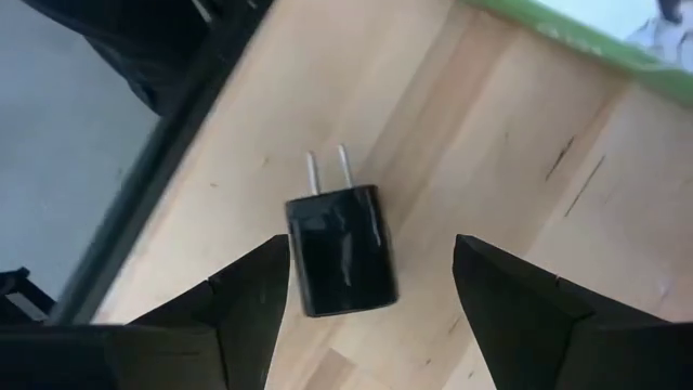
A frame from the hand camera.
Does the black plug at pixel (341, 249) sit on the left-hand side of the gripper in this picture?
yep

